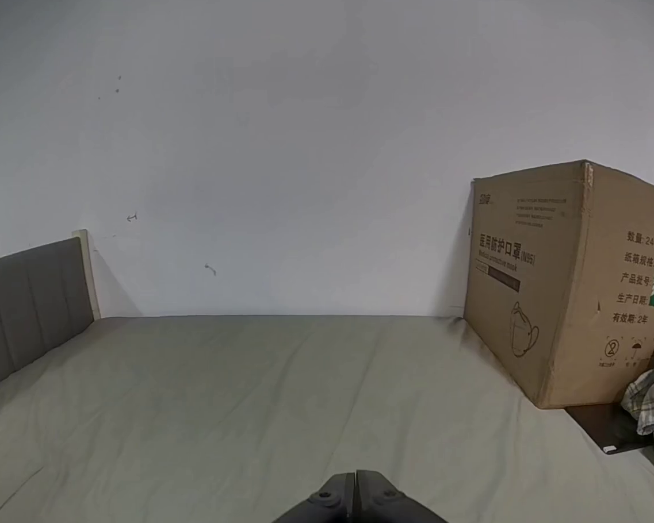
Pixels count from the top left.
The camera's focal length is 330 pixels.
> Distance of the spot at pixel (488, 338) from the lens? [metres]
Approx. 0.851 metres.
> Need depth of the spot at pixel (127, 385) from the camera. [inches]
Approx. 25.4 inches.
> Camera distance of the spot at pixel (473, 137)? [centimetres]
Approx. 101.7 centimetres.
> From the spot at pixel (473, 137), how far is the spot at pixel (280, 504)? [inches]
Approx. 45.5 inches.
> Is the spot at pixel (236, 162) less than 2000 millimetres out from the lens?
Yes.
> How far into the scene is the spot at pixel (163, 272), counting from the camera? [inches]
Approx. 46.6 inches.
